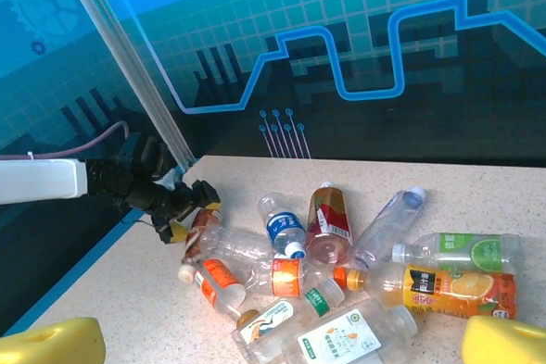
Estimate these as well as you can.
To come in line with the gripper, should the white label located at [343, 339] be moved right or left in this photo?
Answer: left
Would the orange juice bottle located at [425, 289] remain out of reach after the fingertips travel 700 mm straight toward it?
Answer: no
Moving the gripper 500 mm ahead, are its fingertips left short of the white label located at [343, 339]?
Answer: no
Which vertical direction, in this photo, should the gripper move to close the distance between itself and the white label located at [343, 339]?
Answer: down
